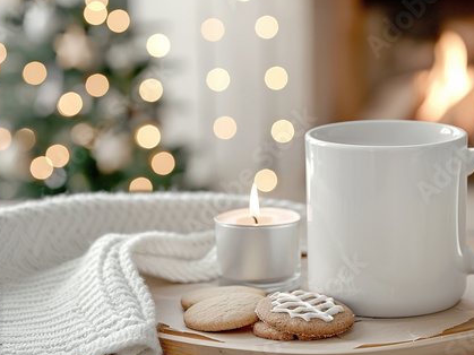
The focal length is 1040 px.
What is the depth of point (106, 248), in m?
0.601
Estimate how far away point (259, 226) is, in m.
0.584
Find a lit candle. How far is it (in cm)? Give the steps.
Position in the image: (259, 247)
Edges: (231, 210), (291, 288)
Span in the image = √((291 − 231)² + (288 − 210)²) = 98 px
Actual span ≈ 5.6 cm
Depth = focal length × actual span ÷ span in the image = 1040 × 5.6 ÷ 98 = 59.4 cm
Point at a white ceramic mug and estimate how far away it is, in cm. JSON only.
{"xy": [398, 214], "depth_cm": 52.8}
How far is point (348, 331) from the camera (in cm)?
51.8
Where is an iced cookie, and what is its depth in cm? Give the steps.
Position in the image: (304, 313)
Edges: (256, 308), (353, 320)
Span in the image = √((353 − 256)² + (320 − 308)²) = 98 px
Actual span ≈ 4.8 cm
Depth = focal length × actual span ÷ span in the image = 1040 × 4.8 ÷ 98 = 50.9 cm
